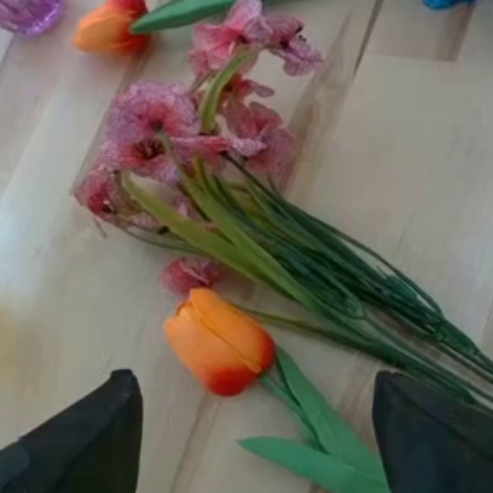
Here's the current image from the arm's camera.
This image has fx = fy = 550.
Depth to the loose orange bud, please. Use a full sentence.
Relative to the camera, the loose orange bud sits at a depth of 22.0 cm.

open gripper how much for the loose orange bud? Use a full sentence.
Edge to edge, the loose orange bud spans 4.3 cm.

